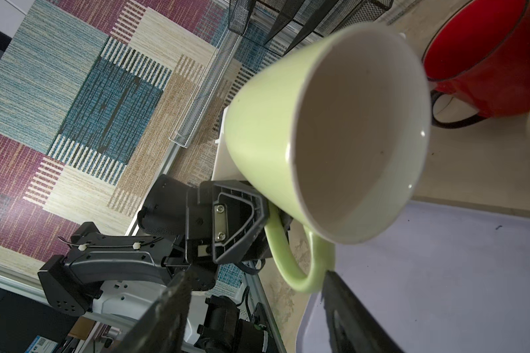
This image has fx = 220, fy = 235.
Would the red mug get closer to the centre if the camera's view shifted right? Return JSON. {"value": "yes"}
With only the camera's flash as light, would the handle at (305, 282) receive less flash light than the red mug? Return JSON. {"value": "no"}
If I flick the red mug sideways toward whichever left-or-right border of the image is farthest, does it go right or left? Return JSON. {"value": "left"}
